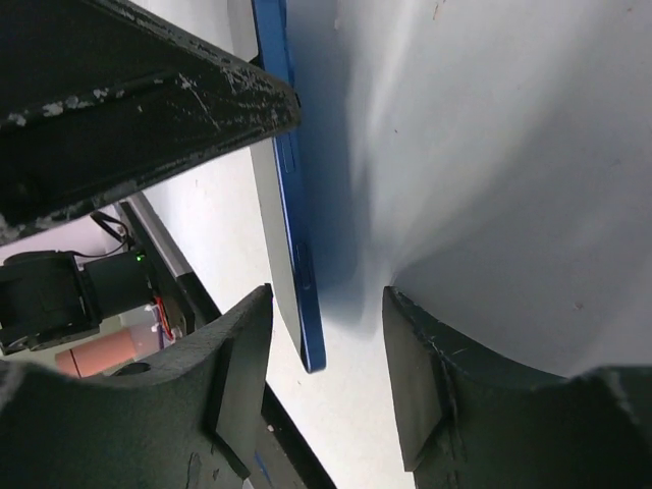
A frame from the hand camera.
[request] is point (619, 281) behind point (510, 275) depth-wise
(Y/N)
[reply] N.
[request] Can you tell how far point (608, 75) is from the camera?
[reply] Around 8.1 cm.
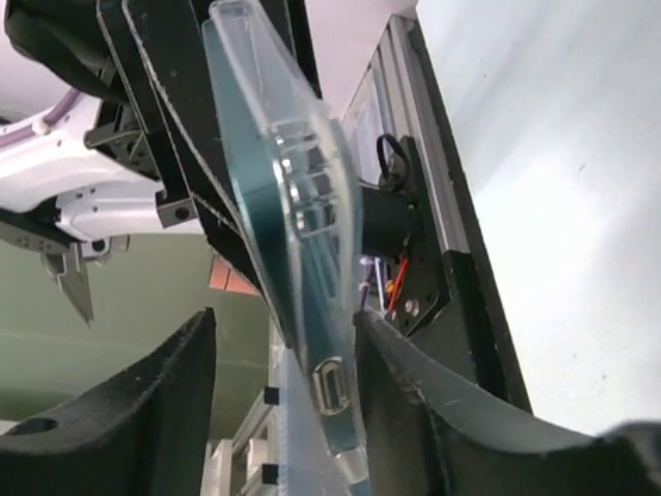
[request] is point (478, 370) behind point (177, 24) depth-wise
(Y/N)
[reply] Y.
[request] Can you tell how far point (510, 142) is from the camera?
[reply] Around 39.9 cm.
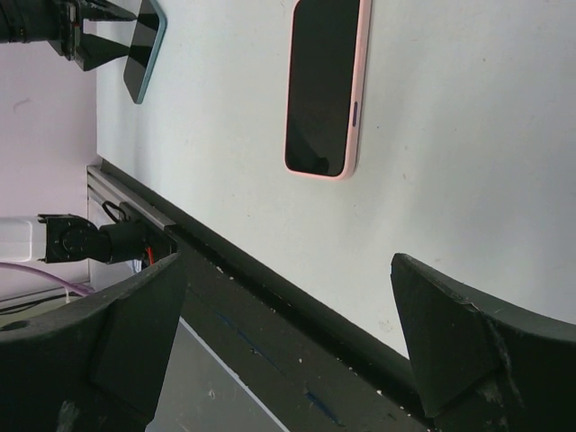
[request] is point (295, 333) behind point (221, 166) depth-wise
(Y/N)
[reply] N.
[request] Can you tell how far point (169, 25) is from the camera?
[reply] Around 47.0 cm.
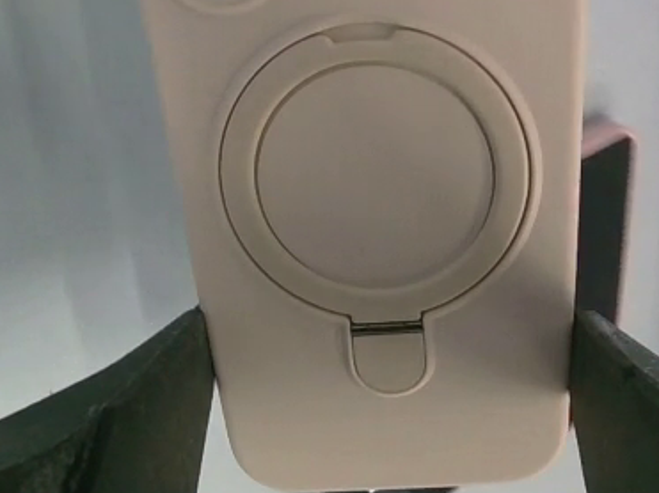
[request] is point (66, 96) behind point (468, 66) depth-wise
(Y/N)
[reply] Y.
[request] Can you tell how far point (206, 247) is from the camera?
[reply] Around 13.1 cm.
